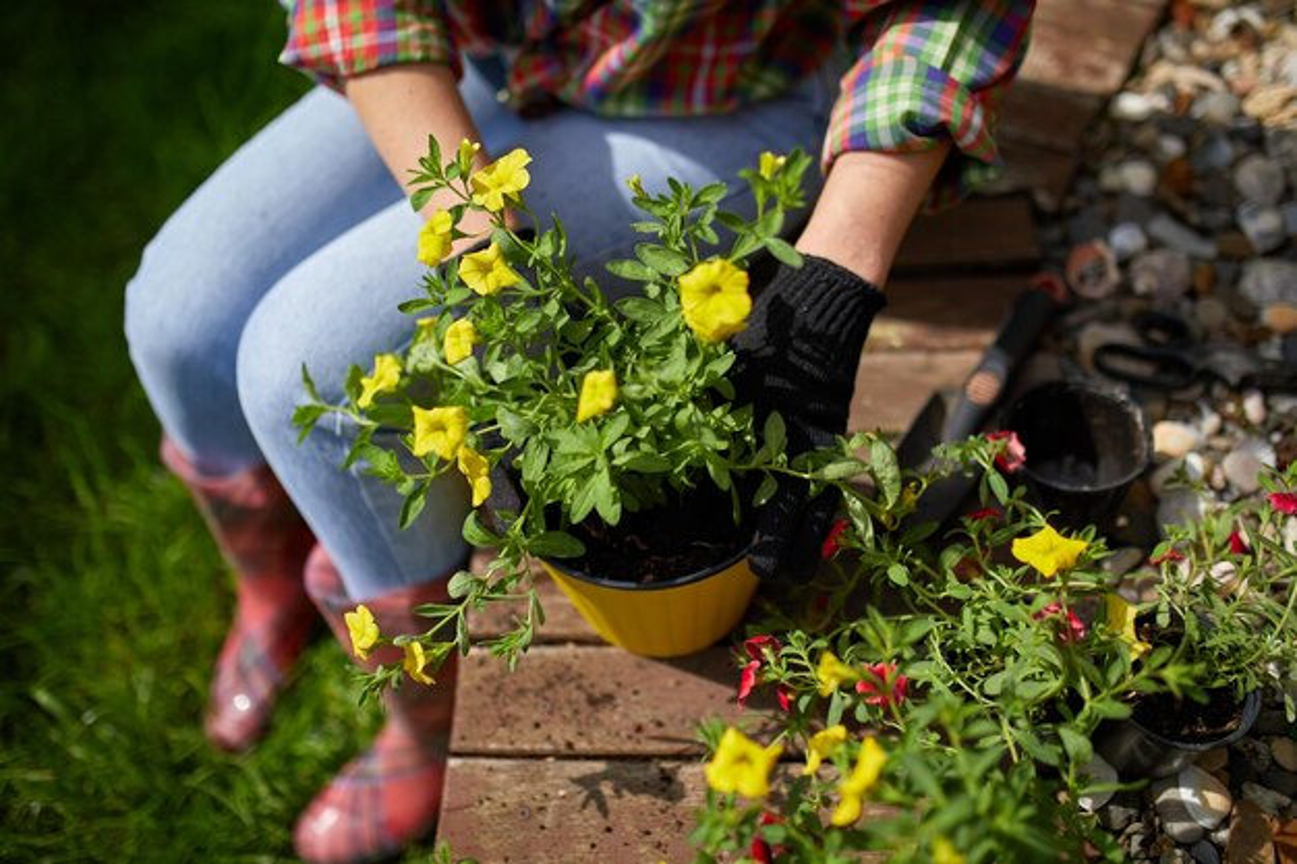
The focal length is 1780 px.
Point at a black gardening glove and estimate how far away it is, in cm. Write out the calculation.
Position in the image: (800, 392)
Opposite edges: (784, 579), (813, 255)
Apparent size = sqrt((813 - 784)^2 + (579 - 255)^2) = 325 px
True size: about 19.3 cm
Distance = focal length * true size / apparent size = 1780 * 19.3 / 325 = 105.7 cm
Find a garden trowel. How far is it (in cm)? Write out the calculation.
Position in the image: (972, 405)
Opposite edges: (906, 525), (1043, 284)
Apparent size = sqrt((1043 - 906)^2 + (525 - 284)^2) = 277 px
True size: about 19.2 cm
Distance = focal length * true size / apparent size = 1780 * 19.2 / 277 = 123.4 cm
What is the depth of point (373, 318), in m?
1.139
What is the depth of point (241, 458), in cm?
131.8
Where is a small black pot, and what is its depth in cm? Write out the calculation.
Position in the image: (1161, 746)
Opposite edges: (1101, 755), (1254, 722)
Apparent size = sqrt((1254 - 1101)^2 + (755 - 722)^2) = 157 px
True size: about 9.3 cm
Distance = focal length * true size / apparent size = 1780 * 9.3 / 157 = 105.4 cm
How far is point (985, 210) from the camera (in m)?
1.385
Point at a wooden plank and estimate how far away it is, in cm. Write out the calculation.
Position in the image: (595, 703)
Opposite edges: (458, 707), (765, 695)
Apparent size = sqrt((765 - 458)^2 + (707 - 695)^2) = 307 px
True size: about 20.4 cm
Distance = focal length * true size / apparent size = 1780 * 20.4 / 307 = 118.3 cm
